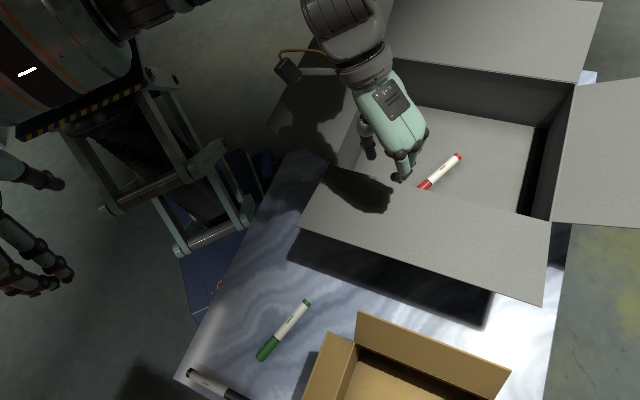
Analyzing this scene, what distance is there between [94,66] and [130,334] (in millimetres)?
1264

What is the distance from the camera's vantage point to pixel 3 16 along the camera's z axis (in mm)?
558

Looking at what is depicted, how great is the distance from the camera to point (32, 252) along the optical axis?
0.33 m

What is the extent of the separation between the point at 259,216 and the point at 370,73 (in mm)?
476

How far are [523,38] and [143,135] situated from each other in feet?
2.76

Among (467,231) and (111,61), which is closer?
(467,231)

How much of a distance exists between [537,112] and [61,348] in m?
1.94

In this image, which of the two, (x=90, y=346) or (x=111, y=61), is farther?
(x=90, y=346)

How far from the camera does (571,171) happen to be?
562mm

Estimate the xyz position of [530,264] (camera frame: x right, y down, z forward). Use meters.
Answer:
(0.290, 0.089, 0.502)

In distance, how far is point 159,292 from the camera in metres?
1.60

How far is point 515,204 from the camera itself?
0.69 metres

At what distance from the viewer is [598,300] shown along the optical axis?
1.26 m

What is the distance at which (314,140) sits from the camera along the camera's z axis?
657mm

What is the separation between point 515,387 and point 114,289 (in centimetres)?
164.0

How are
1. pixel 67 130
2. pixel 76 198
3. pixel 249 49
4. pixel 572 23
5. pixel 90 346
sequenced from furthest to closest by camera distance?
pixel 249 49, pixel 76 198, pixel 90 346, pixel 67 130, pixel 572 23

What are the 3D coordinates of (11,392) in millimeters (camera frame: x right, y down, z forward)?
(-1294, 807, 1530)

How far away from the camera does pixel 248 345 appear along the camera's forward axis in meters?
0.68

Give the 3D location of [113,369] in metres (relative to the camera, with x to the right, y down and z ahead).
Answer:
(-0.842, 0.691, 1.487)

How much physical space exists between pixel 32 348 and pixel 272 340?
1.55m

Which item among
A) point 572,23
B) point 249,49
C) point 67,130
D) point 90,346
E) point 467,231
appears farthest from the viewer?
point 249,49

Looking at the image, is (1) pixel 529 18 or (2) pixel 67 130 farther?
(2) pixel 67 130

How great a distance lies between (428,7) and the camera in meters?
0.72
